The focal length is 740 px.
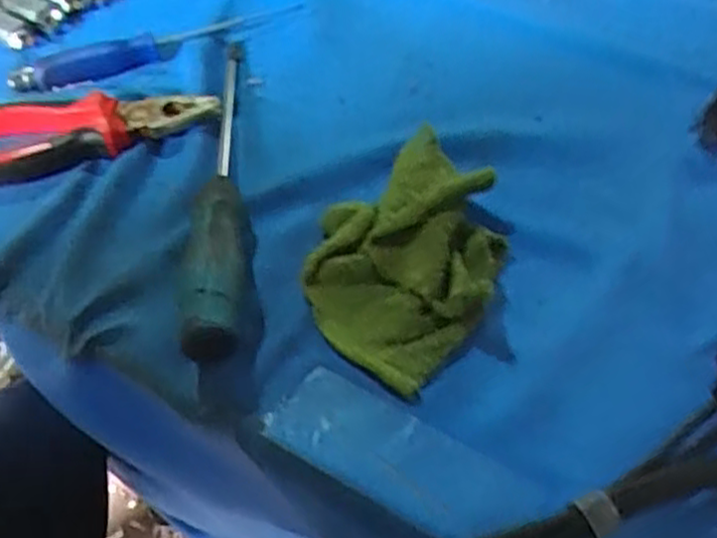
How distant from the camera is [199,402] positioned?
32.7cm

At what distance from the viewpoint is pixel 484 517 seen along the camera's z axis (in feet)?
0.96

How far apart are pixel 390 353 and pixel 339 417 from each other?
39 mm

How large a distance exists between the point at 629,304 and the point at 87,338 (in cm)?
25.9

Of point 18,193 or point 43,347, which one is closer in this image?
point 43,347

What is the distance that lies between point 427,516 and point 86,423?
220 mm

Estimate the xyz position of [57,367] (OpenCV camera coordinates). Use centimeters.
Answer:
(-15.2, 5.0, 37.3)

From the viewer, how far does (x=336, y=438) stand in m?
0.32

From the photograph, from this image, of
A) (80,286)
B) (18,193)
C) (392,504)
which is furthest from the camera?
(18,193)

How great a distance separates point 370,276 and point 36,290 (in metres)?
0.17

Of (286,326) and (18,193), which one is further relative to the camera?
(18,193)

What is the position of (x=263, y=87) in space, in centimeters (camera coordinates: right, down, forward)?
(-6.0, -11.4, 46.6)

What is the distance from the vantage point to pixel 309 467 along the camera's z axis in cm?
31.0

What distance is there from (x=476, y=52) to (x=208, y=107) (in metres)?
0.19

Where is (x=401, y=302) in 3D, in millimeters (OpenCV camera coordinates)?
(20, 16, 352)

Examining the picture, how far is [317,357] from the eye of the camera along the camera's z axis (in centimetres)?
34.1

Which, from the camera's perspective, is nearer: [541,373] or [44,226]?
[541,373]

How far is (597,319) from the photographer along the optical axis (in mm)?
351

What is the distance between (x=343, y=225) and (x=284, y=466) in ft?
0.40

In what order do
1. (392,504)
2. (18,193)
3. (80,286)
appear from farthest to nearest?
1. (18,193)
2. (80,286)
3. (392,504)

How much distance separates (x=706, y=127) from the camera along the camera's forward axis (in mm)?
435

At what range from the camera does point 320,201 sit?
15.90 inches

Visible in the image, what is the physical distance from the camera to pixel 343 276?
1.191 feet
